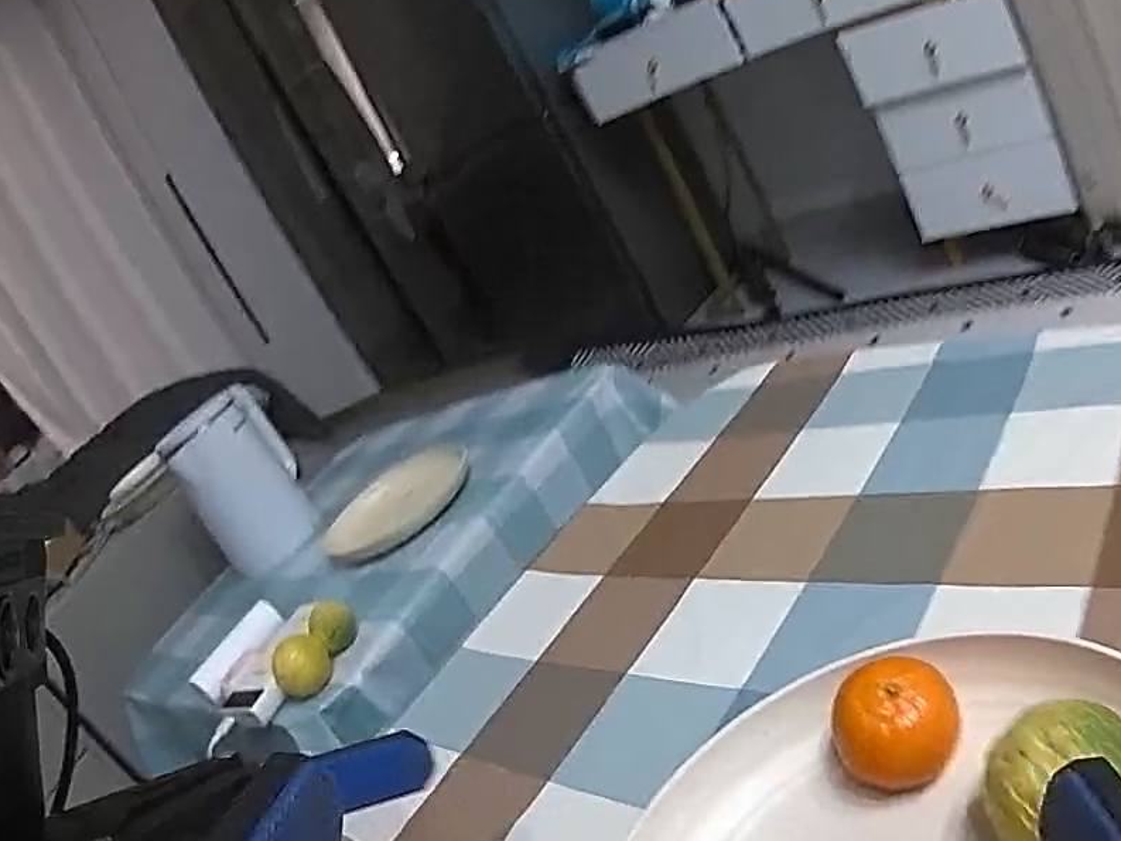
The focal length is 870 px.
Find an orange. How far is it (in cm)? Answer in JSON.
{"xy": [898, 722], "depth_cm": 26.0}
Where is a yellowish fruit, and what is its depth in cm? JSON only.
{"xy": [300, 659], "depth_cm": 71.7}
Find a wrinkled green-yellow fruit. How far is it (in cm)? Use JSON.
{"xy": [1046, 735], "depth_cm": 21.2}
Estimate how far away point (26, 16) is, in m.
2.329
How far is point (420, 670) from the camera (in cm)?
77.9
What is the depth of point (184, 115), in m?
2.550
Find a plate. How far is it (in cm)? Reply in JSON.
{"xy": [419, 486], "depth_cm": 98.0}
